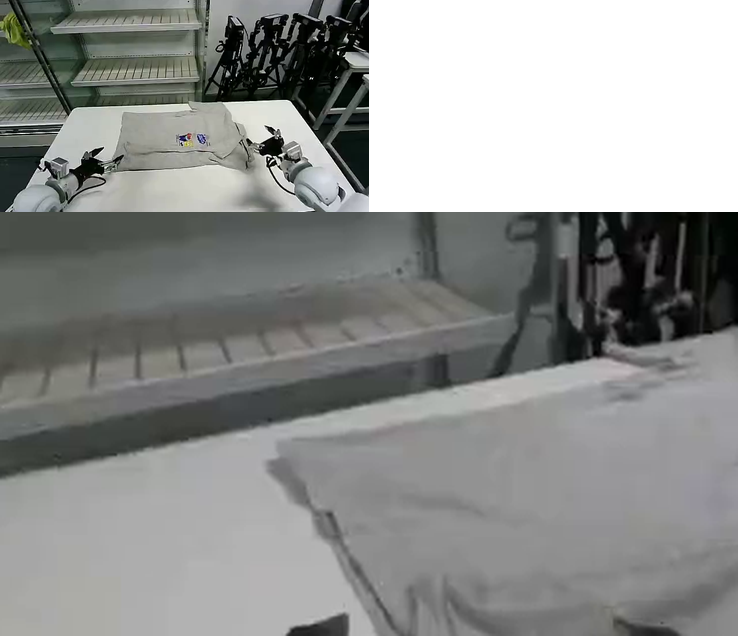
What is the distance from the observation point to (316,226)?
123.9 centimetres

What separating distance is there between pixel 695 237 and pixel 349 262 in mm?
669

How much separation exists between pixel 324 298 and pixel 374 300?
3.67 inches

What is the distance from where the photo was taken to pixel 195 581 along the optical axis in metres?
0.361

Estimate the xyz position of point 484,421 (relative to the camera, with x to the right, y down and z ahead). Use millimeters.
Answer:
(92, -2, 510)

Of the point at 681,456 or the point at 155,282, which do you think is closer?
the point at 681,456

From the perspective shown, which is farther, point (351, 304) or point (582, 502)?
point (351, 304)

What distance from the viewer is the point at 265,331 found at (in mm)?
1049

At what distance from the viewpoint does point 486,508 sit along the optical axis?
0.396m

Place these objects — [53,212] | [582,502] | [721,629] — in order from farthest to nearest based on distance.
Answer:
[53,212] > [582,502] > [721,629]

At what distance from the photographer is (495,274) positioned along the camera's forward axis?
4.455 feet

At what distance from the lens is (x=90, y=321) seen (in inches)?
46.35

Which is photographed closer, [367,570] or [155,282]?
[367,570]

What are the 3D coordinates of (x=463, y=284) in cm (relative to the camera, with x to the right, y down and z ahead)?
(19.7, -28.6, 136.0)

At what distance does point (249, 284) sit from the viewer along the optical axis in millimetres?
1239

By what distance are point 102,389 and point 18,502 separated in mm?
429

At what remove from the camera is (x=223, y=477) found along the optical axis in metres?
0.472

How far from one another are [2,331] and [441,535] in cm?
102.2

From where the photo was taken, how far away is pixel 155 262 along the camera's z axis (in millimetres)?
1179

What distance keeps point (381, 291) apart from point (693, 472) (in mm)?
871

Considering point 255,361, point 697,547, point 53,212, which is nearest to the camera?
point 697,547

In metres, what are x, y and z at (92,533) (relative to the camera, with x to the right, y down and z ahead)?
(-0.170, 0.069, 0.420)

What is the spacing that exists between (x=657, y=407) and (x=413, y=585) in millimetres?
288
